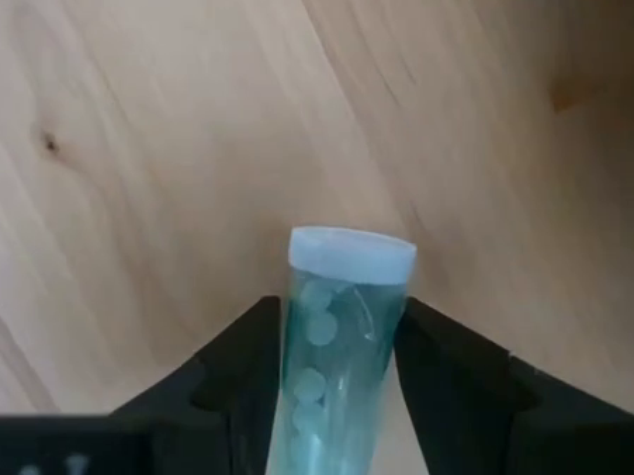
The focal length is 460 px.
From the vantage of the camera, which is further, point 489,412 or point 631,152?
point 631,152

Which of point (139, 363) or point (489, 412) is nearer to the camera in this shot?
point (489, 412)

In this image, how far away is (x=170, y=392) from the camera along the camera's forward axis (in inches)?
2.38

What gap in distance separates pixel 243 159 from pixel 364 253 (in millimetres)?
38

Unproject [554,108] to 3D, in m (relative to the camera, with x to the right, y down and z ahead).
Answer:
(0.058, -0.032, 0.114)

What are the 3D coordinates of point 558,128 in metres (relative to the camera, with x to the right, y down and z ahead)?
(0.060, -0.027, 0.115)

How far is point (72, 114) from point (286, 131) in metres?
0.047

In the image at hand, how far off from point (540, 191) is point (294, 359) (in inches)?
2.93

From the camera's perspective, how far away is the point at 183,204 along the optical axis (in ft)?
0.342

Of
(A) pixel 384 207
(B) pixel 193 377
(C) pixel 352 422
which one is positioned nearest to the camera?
(B) pixel 193 377

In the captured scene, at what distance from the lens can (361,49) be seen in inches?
4.14

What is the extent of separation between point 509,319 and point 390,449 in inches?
1.80

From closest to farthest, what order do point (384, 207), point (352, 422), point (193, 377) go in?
point (193, 377), point (352, 422), point (384, 207)

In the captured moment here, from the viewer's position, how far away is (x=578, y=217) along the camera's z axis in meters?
0.119

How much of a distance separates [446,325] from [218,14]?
0.267 ft

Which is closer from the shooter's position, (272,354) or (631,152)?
(272,354)

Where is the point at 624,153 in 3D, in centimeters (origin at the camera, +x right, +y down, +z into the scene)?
(7.8, -2.1, 11.8)

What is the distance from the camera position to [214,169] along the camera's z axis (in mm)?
104

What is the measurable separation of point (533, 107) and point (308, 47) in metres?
0.057

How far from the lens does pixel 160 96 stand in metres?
0.100

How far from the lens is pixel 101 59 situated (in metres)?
0.098

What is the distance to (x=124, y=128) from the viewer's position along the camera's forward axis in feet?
0.329

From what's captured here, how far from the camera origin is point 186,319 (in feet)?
0.354
